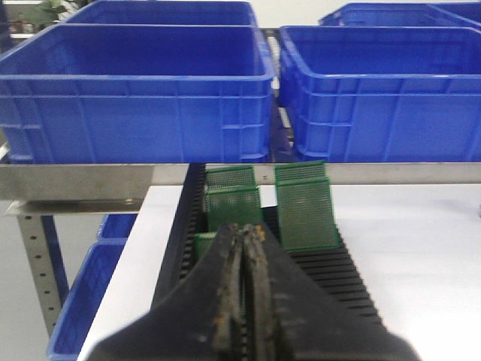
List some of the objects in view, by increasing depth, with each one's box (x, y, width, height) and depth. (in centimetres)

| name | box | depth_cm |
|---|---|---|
| blue plastic crate | [0, 24, 274, 139] | 52.1 |
| blue plastic crate | [279, 26, 202, 136] | 54.2 |
| blue plastic crate | [47, 241, 78, 120] | 87.5 |
| blue plastic crate | [319, 3, 151, 23] | 175.9 |

